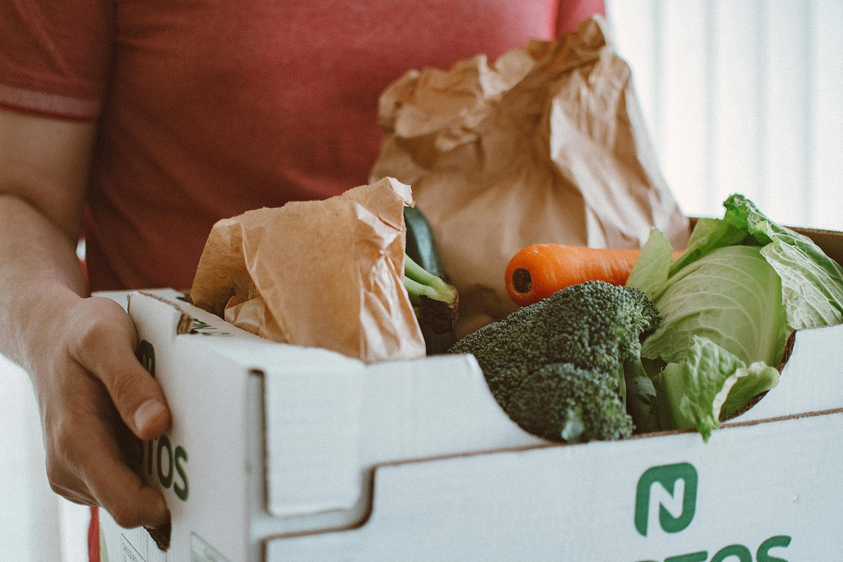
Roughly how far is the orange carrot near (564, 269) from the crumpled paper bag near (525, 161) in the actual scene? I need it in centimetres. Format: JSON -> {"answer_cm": 14.3}
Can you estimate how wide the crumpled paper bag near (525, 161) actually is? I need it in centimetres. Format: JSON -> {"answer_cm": 22.1}
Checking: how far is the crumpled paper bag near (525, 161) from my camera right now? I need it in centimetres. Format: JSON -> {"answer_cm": 77.4}
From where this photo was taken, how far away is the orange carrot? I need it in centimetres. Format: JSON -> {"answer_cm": 66.9}
